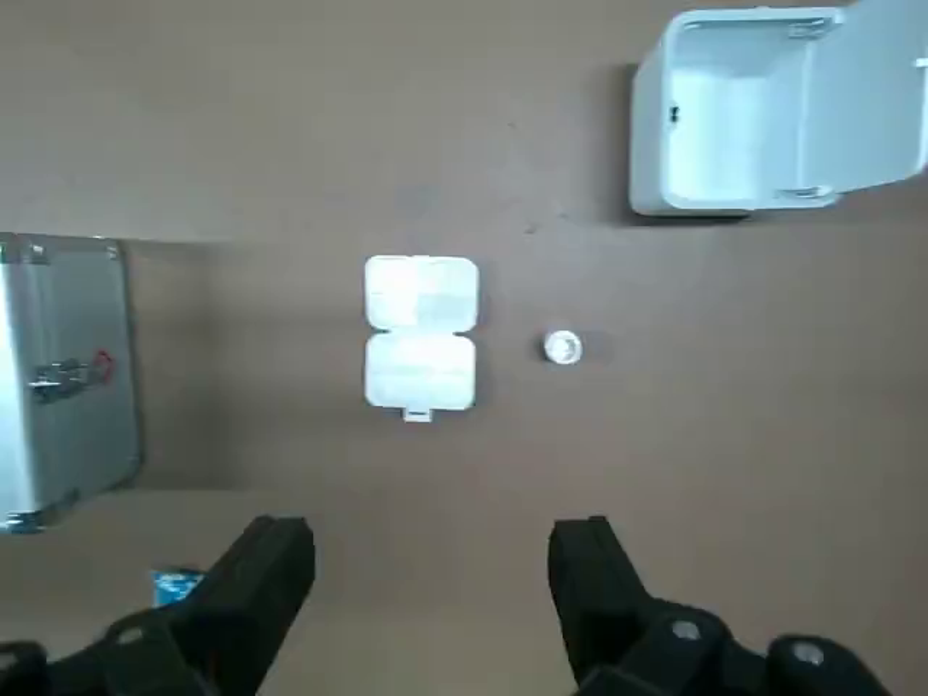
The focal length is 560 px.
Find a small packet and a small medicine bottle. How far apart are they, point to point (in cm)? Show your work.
Small packet: at (174, 583), depth ≈ 63.8 cm
Small medicine bottle: at (561, 345), depth ≈ 56.5 cm
Difference across the image ≈ 51.0 cm
Depth difference = 63.8 - 56.5 = 7.3 cm
Distance = √(difference across the image² + depth difference²) = √(51.0² + 7.3²) = 51.5 cm
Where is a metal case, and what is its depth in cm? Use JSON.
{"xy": [64, 376], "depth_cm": 47.3}
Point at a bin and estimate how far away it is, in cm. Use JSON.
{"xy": [754, 113], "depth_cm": 53.8}
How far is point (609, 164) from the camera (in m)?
0.554
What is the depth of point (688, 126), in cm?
54.2
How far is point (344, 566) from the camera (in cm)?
63.3
